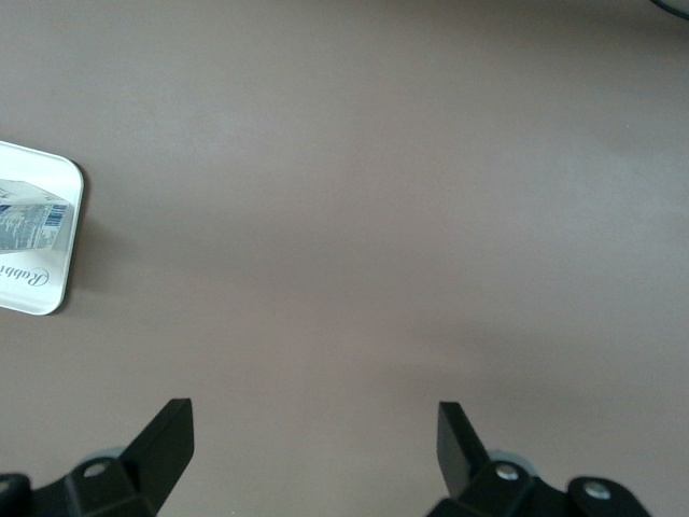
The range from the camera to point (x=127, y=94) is 543 millimeters.
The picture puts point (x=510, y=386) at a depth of 592 millimeters.
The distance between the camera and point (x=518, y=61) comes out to 537 millimeters.
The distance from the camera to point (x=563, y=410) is 596 millimeters.
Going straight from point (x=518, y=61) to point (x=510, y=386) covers 441 millimeters.
